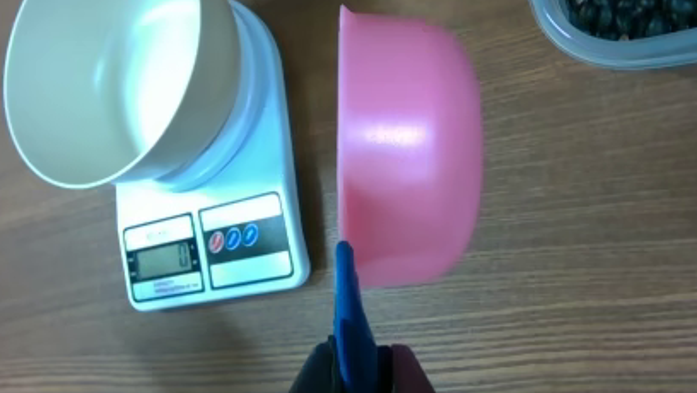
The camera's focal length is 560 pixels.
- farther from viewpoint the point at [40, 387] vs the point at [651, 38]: point at [40, 387]
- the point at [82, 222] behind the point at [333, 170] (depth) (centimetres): 10.7
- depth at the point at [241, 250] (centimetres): 37.1
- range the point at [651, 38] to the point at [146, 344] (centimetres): 38.8
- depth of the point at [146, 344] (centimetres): 42.7
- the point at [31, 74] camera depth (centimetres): 37.5
